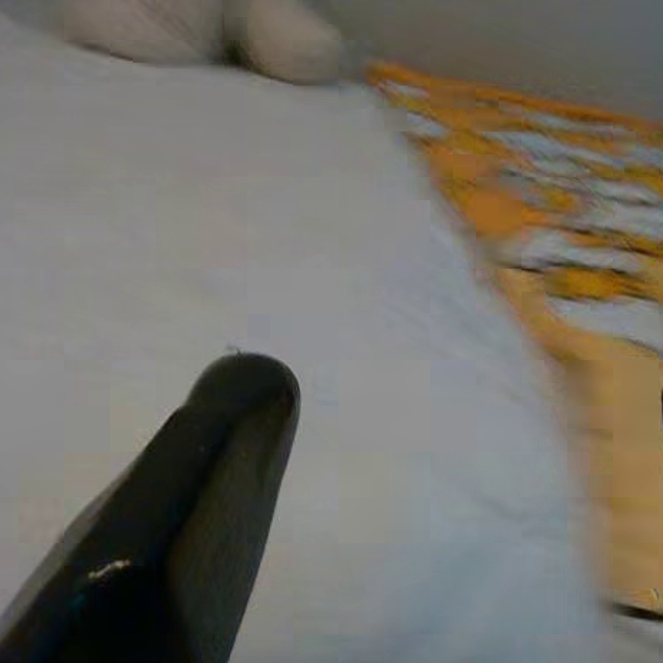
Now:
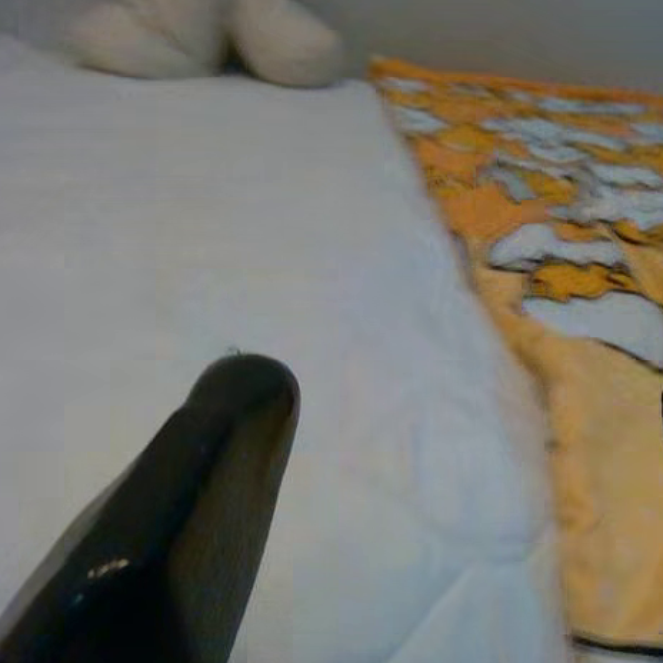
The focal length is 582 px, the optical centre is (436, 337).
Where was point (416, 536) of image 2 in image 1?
[462, 508]
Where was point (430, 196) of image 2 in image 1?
[441, 199]
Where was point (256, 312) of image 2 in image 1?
[287, 293]
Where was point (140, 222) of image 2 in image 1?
[162, 201]
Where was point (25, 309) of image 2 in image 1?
[57, 276]
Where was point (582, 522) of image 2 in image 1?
[617, 500]
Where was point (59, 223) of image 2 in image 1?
[80, 197]
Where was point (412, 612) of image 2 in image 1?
[462, 577]
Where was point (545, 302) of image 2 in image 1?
[563, 300]
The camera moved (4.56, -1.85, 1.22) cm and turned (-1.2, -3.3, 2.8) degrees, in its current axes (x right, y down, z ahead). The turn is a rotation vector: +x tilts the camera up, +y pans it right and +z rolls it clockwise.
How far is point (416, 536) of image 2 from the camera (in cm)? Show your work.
Match in image 1: (462, 508)
Lens distortion: small
Corrected for the turn = (462, 508) rotated by (1.2, 3.3, -2.8) degrees = (503, 493)
Parallax in x = 503 − 416 = 87 px
Pixels from centre = 503 − 436 = 67 px
Depth = (focal length × move right − pixels from centre × move ahead) / parallax = (582 × 4.56 − 67 × 1.22) / 87 = (2653.92 − 81.74) / 87 = 2572.18 / 87 = 29.6 cm
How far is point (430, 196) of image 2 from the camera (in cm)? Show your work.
Match in image 1: (441, 199)
Lens distortion: small
Corrected for the turn = (441, 199) rotated by (1.2, 3.3, -2.8) degrees = (468, 185)
Parallax in x = 468 − 430 = 38 px
Pixels from centre = 468 − 436 = 32 px
Depth = (focal length × move right − pixels from centre × move ahead) / parallax = (582 × 4.56 − 32 × 1.22) / 38 = (2653.92 − 39.04) / 38 = 2614.88 / 38 = 68.8 cm
